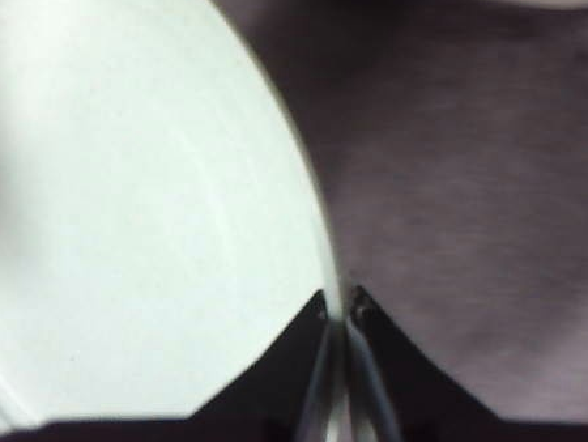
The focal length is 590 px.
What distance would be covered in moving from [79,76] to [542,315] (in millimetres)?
174

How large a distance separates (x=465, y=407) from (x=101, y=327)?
12.9 centimetres

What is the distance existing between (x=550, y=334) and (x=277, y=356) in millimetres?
149

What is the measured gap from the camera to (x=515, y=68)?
221 mm

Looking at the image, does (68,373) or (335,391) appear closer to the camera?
(335,391)

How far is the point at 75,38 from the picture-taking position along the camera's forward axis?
160mm

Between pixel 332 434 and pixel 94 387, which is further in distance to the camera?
pixel 94 387

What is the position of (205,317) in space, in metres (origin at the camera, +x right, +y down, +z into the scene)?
(-0.024, 0.026, 0.165)

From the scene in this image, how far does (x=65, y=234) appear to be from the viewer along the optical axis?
0.598ft

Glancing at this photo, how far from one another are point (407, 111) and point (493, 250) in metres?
0.067

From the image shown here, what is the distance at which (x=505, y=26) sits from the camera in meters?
0.224

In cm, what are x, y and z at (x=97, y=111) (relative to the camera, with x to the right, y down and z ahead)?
(-5.4, -3.0, 16.5)

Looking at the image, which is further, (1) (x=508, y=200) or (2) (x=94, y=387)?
(1) (x=508, y=200)

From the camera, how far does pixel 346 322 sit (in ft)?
0.375

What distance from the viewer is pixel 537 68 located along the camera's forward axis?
217 millimetres

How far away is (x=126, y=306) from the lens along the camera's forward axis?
0.177 m

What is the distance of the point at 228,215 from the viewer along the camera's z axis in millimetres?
155
